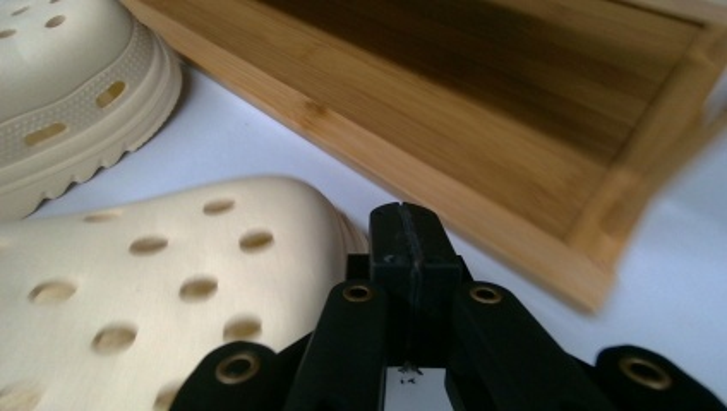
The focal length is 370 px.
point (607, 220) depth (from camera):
16.2 centimetres
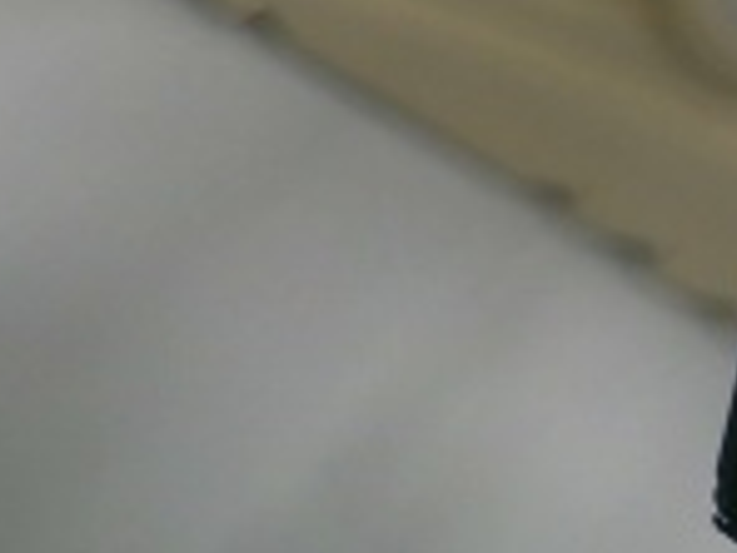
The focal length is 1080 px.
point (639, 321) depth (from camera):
19.6 centimetres
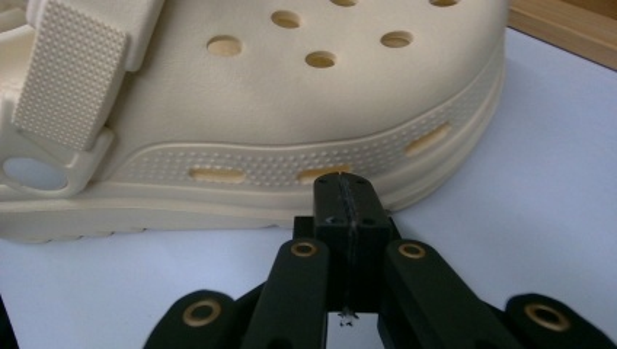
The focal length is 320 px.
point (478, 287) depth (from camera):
12.2 centimetres
